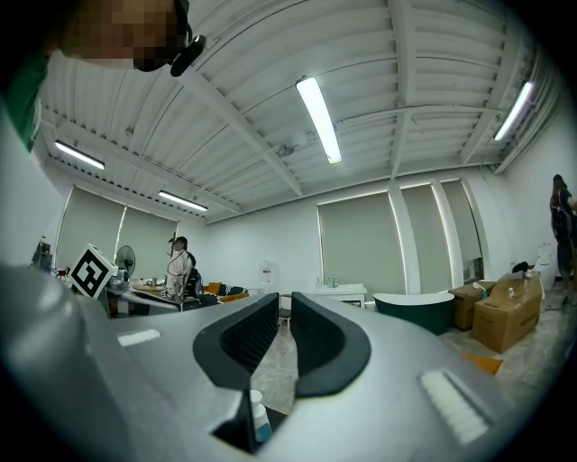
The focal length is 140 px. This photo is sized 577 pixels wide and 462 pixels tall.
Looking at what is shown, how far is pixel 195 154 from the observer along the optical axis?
70.40 inches

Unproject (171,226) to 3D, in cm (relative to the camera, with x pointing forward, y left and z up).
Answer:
(367.7, 367.6, -3.6)

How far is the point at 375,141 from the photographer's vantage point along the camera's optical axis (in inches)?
64.32

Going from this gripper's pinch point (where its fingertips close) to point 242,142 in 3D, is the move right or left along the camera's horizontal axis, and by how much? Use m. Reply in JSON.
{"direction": "left", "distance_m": 0.602}

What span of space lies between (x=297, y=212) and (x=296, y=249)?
848 millimetres

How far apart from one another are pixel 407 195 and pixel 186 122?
377.0 cm

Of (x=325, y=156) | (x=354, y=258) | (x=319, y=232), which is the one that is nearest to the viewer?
(x=325, y=156)

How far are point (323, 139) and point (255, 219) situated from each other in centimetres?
266.4

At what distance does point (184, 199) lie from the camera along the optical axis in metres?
2.527

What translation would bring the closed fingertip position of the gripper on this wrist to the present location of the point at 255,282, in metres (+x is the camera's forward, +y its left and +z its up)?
(2.954, 0.702, -1.298)

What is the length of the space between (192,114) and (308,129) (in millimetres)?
1470

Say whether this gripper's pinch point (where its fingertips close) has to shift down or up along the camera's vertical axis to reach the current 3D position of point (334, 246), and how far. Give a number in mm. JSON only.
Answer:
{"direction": "down", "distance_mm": 356}

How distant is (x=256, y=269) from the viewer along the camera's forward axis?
3150 millimetres

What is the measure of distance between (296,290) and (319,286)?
1.655ft

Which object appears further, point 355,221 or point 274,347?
point 355,221

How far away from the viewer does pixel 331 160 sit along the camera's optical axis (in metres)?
1.694

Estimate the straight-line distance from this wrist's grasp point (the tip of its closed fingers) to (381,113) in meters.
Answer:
1.888

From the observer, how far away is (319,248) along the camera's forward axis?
2.659 m

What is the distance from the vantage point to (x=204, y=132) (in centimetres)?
144.6

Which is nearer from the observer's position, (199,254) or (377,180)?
(377,180)

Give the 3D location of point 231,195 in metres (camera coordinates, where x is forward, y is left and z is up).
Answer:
(3.074, 1.284, 0.722)

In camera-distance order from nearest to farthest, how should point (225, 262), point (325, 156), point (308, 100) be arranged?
point (308, 100) < point (325, 156) < point (225, 262)

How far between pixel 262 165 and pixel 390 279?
297.0cm

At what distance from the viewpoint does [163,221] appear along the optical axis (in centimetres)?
347.5

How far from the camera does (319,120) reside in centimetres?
115.9

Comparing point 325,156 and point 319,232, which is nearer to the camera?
point 325,156

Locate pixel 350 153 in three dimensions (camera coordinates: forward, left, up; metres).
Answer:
(1.932, -1.040, 1.158)
